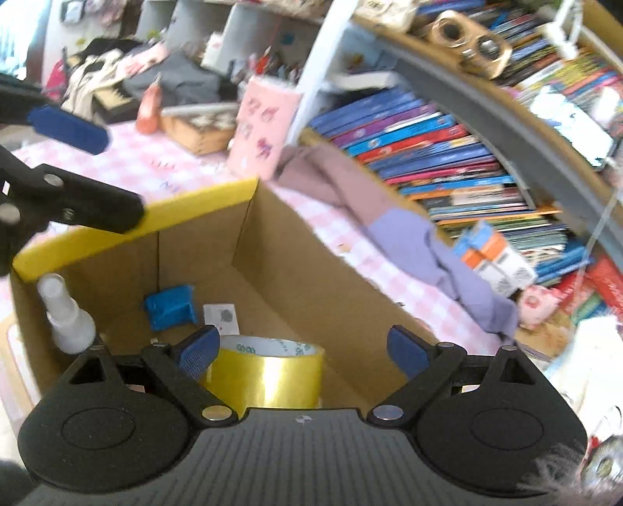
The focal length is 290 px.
How far back from the lens is the blue block @ <169, 307>? A rough figure will do. Don't use digits. twenty-three centimetres
Determine whether the spot at pixel <378, 310> is positioned farther from the camera than the white card @ <219, 313>. Return a boolean. false
What's the distance to the spot at pixel <187, 234> from the camera position? A rough figure will do. Don't use digits. twenty-three centimetres
Quick check: how far is the white card @ <219, 313> from the blue block @ <169, 307>? A rough figure will do. Don't use digits. five centimetres
Which is the more distant of the spot at pixel <142, 371> and the spot at pixel <314, 389>? the spot at pixel <314, 389>
distance camera the tape @ <265, 371>
A rough figure will do. Don't use digits. sixteen centimetres
Camera distance of the spot at pixel <213, 292>? A rough figure will do. Don't use digits. twenty-nine centimetres
